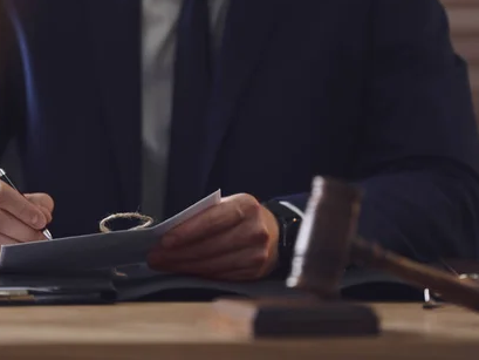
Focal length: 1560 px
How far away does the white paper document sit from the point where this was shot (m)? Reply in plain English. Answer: That's 1.44 metres.
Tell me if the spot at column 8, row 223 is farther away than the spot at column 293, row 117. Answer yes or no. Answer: No
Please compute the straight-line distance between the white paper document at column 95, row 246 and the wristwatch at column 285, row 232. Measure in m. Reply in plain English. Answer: They're about 0.28 metres apart.
